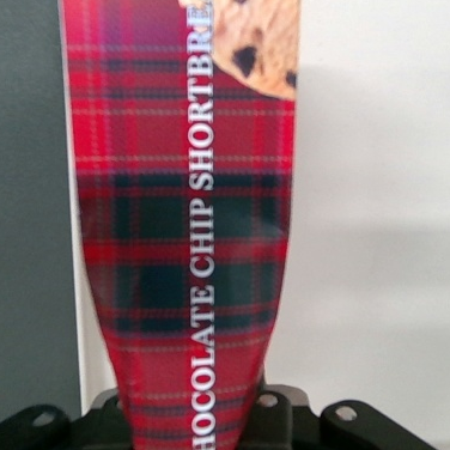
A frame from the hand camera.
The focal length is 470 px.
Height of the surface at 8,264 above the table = 0mm
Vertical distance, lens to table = 242mm
